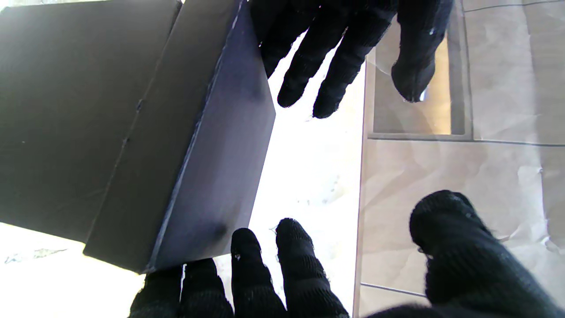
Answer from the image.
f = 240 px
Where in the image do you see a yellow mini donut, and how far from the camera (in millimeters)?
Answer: Not found
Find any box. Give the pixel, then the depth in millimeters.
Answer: (x=132, y=132), 89 mm
